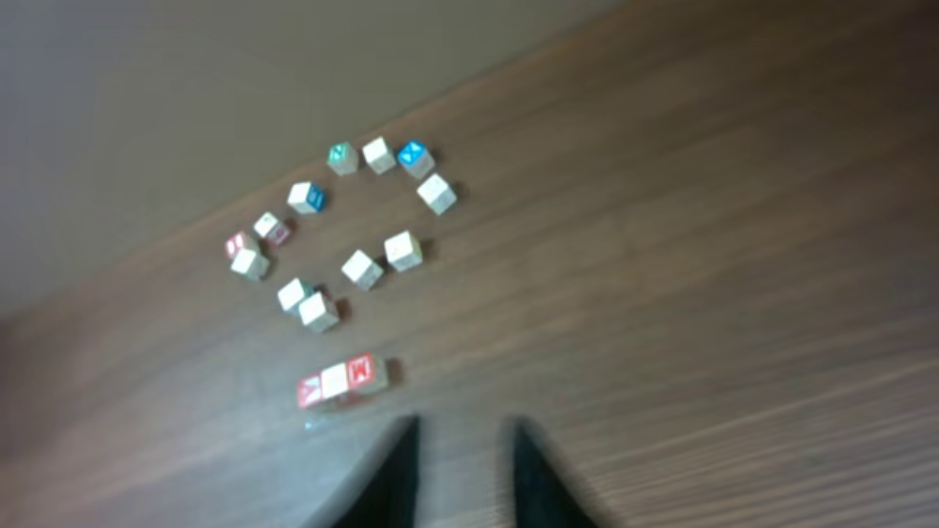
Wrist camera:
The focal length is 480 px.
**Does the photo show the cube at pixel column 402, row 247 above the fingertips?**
Yes.

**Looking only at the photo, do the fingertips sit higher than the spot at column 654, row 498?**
Yes.

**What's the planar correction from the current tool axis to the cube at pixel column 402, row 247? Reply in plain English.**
The gripper should go 73 millimeters to the left and 134 millimeters down.

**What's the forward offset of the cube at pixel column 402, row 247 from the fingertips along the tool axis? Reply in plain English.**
420 millimeters ahead.

